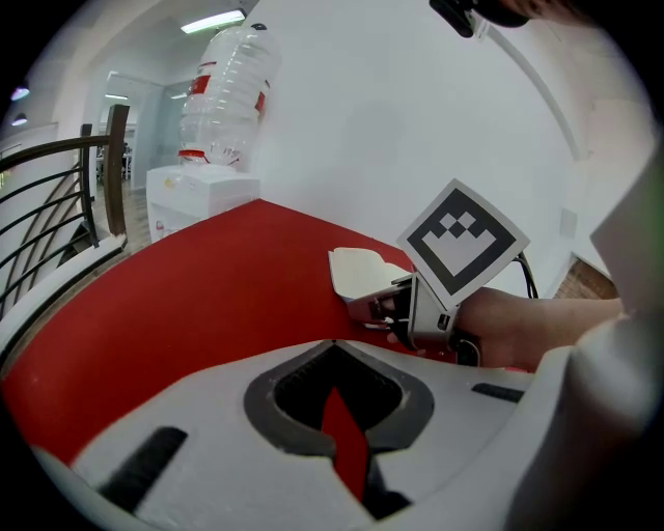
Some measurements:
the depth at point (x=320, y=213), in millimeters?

604 mm

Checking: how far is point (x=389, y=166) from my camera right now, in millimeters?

511 mm

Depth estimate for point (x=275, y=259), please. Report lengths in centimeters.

27.4 cm

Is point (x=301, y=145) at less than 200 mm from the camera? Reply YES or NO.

NO

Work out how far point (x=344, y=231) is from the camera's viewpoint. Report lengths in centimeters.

57.4 cm

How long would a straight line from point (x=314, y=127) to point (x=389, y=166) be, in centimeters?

31.0 cm

